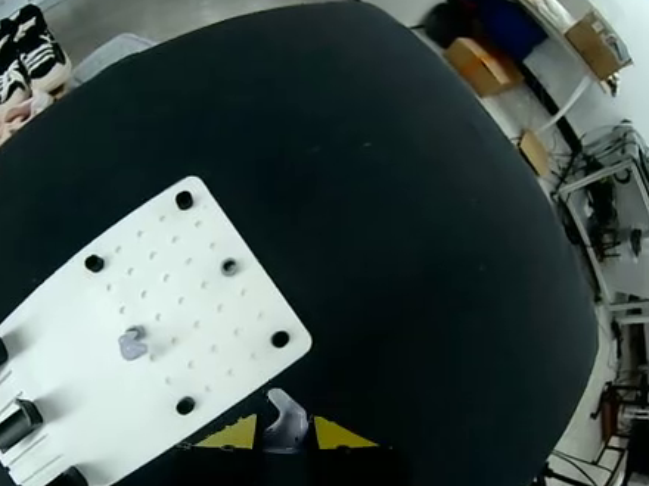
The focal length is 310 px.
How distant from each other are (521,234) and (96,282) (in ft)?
1.401

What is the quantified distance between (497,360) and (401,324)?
12.9 cm

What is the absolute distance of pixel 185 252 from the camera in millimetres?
203

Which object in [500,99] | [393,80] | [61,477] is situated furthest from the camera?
[500,99]

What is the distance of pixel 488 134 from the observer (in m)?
0.356

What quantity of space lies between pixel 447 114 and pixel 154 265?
35.2cm

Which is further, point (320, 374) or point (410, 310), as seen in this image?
point (410, 310)

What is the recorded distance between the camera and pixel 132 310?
7.12 inches

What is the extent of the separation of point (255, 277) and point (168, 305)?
0.211ft

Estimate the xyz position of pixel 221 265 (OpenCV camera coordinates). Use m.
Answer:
(-0.067, 0.014, 0.197)

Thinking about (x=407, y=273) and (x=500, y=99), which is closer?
(x=407, y=273)

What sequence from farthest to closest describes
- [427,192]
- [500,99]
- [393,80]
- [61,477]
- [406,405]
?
[500,99]
[393,80]
[427,192]
[406,405]
[61,477]

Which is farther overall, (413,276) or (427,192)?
(427,192)

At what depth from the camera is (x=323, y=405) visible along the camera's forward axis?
0.208m

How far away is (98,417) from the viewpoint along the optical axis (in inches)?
5.91

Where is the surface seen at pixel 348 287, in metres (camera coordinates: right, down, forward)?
(0.019, 0.034, 0.238)

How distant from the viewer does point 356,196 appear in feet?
0.862

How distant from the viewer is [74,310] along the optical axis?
16.7cm

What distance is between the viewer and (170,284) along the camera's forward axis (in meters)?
0.194

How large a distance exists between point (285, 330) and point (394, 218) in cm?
13.5

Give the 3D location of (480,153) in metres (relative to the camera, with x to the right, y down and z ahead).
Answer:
(0.189, -0.115, 0.336)

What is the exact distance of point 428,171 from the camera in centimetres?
29.7

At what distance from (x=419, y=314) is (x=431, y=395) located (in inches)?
2.88
